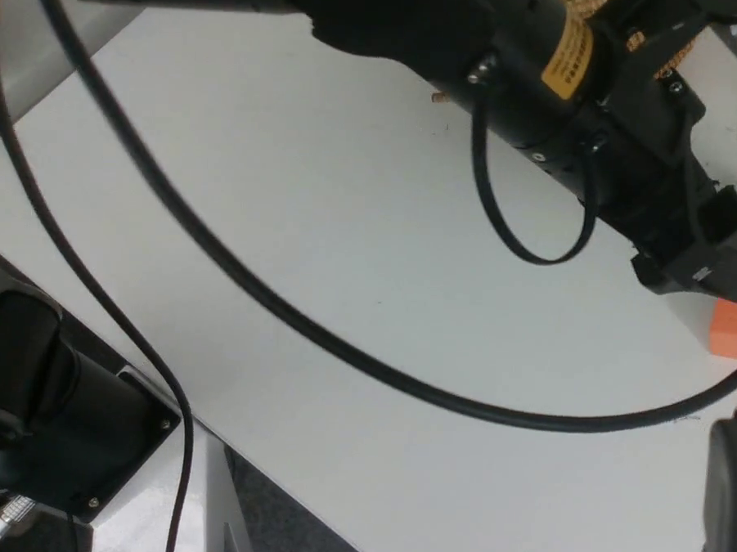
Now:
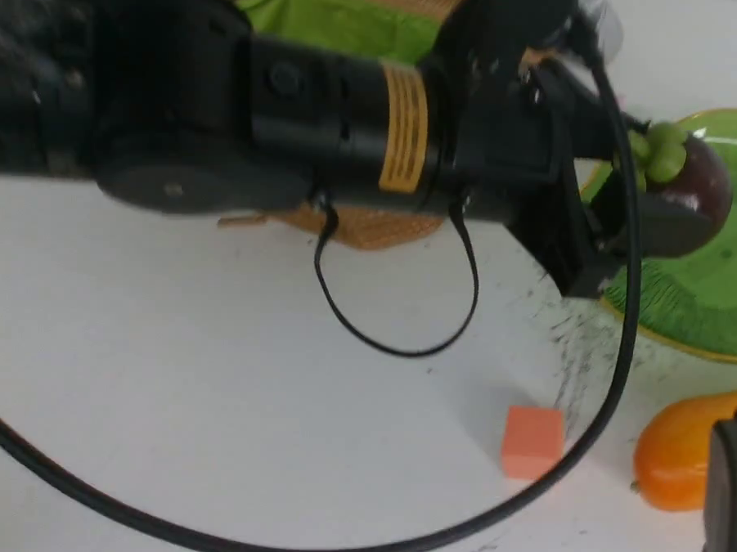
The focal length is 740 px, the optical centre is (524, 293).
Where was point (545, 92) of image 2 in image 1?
moved
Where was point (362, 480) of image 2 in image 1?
[570, 347]
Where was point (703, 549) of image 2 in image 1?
out of view
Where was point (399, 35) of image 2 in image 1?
out of view
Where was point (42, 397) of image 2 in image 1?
[287, 255]
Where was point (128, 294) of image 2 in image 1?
[355, 166]
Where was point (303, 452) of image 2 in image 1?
[514, 318]
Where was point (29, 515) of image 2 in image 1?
[280, 356]
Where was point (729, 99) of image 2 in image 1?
out of view
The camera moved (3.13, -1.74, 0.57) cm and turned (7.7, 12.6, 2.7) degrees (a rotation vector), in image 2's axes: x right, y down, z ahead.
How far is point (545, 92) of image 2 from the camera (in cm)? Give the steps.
In image 1: it moved, so can't triangulate
Depth by eye ≈ 31.2 cm
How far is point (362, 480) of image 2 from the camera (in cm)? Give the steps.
In image 1: (570, 347)
Lens distortion: small
With the camera's turn undone = (570, 347) rotated by (-7.7, -12.6, -2.7) degrees = (410, 452)
Shift in x = 410 - 362 = 48 px
Pixels from centre = 410 - 524 = -114 px
Depth = (focal length × move right - pixels from centre × move ahead) / shift = (740 × 3.13 - (-114) × 0.57) / 48 = (2316.2 - (-64.98)) / 48 = 2381.18 / 48 = 49.6 cm
